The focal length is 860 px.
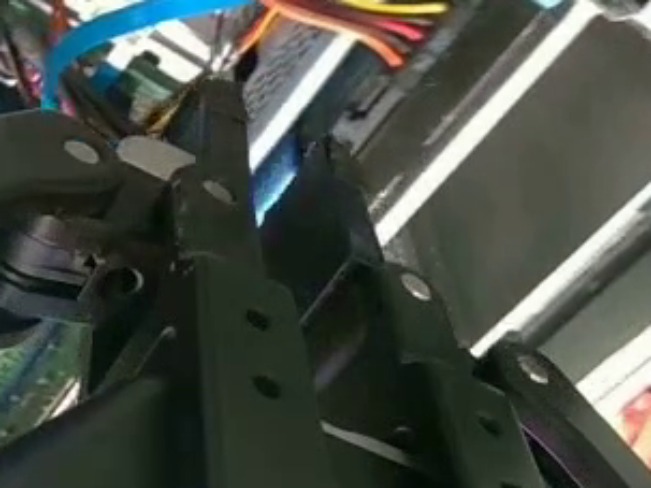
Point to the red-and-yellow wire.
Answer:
(338, 13)

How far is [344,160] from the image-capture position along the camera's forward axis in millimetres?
152

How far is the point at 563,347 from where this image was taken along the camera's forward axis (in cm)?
23.1

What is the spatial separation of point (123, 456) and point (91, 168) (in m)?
0.047

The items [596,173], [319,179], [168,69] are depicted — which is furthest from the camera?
[168,69]

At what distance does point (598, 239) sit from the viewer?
0.725 feet

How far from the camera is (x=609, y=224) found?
0.219 meters

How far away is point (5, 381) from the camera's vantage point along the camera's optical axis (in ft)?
1.416

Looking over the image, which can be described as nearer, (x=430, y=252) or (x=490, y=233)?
(x=490, y=233)

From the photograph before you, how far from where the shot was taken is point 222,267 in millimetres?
95

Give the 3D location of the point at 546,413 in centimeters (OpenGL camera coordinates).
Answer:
(2.8, -2.2, -11.4)

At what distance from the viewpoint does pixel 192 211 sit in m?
0.110

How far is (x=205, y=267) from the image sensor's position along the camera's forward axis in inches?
3.68

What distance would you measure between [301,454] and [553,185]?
221mm

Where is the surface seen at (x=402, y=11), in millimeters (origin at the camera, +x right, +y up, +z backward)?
(17, 52, -193)

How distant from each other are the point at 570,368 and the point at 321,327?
5.01 inches

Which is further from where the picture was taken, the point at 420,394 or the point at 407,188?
the point at 407,188

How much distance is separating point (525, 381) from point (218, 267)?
48mm
